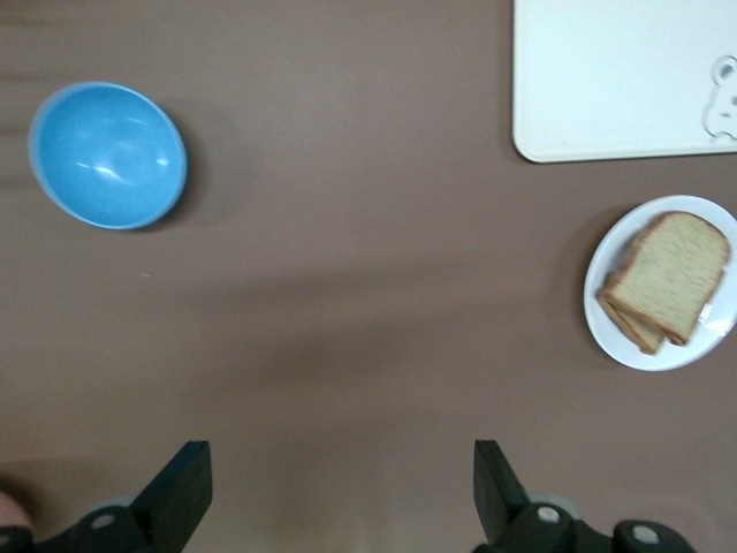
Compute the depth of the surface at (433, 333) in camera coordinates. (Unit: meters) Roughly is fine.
About 0.55 meters.
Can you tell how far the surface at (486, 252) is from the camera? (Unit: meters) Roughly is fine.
0.54 meters.
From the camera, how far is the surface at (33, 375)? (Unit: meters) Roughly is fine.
0.50 meters or so.
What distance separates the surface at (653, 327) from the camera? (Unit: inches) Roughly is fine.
It's about 21 inches away.
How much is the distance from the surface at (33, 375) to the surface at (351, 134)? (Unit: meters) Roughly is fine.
They're about 0.45 meters apart.
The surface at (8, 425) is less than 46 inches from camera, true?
Yes
